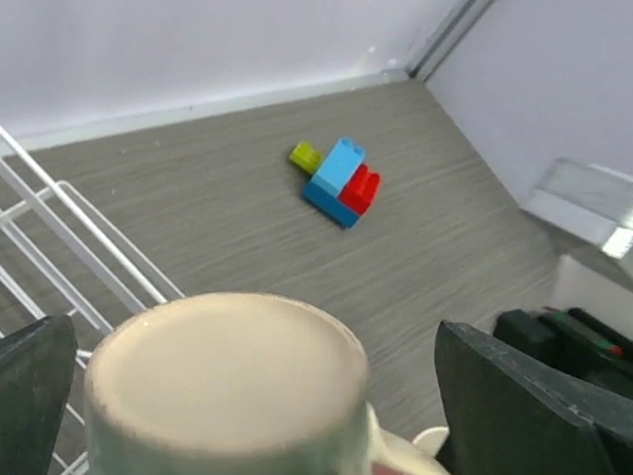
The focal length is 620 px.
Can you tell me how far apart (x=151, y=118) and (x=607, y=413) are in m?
0.586

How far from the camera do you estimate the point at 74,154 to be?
0.549 meters

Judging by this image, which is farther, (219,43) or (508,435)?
(219,43)

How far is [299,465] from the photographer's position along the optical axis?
13.4 cm

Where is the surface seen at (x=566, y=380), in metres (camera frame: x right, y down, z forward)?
(0.040, 0.023, 0.103)

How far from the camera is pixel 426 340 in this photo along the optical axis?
63.2 centimetres

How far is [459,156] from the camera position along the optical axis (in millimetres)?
835

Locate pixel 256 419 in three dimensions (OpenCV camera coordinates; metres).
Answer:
(-0.013, 0.040, 0.134)

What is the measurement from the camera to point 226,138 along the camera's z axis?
651mm

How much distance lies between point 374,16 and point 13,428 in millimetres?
712

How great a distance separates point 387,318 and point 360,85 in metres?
0.340

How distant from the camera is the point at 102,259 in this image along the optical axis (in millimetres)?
506

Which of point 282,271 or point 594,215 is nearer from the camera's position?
point 594,215

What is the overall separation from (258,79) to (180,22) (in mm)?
162

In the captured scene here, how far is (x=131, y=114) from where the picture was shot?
23.89 inches

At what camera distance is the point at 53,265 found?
0.481 m

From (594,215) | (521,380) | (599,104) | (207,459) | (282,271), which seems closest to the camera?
(521,380)

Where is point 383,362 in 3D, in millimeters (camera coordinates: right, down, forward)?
(61, 117, 591)

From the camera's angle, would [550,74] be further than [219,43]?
Yes

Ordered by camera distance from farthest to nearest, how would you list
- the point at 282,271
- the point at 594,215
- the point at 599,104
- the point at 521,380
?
1. the point at 599,104
2. the point at 282,271
3. the point at 594,215
4. the point at 521,380

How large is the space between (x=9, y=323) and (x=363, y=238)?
364 mm

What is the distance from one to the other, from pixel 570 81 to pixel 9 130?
64.0 cm

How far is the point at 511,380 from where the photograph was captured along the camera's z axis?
105 mm
